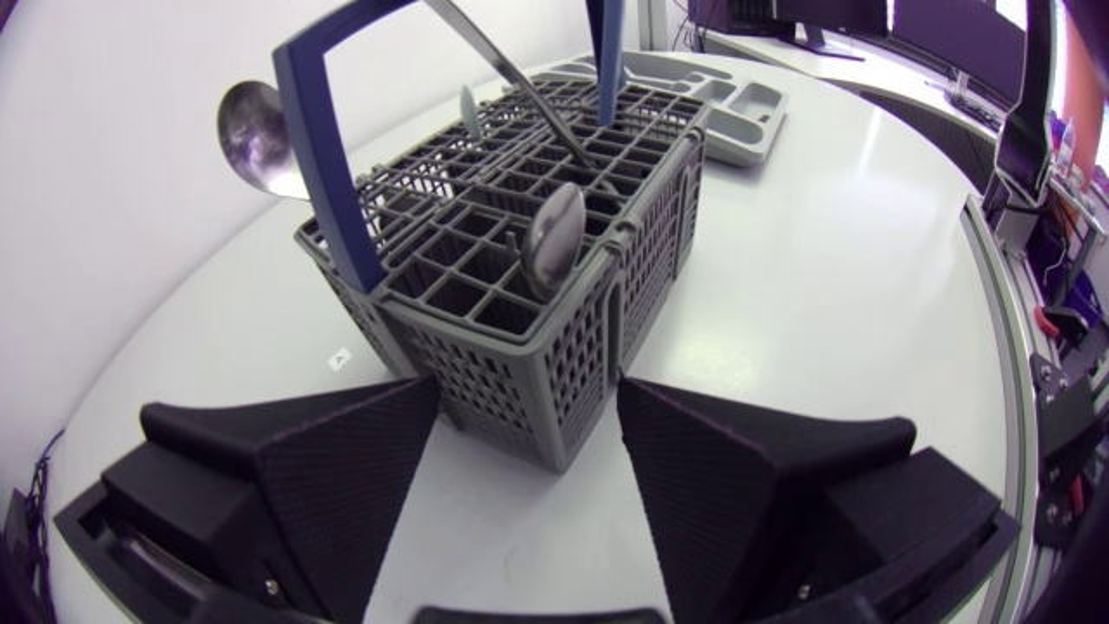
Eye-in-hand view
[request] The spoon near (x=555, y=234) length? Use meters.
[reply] 0.033 m
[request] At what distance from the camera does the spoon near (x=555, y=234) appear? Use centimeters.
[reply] 11.0 cm
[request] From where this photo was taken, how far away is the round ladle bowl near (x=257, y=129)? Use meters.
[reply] 0.129 m
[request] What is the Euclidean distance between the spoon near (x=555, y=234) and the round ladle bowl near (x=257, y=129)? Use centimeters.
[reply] 13.8 cm
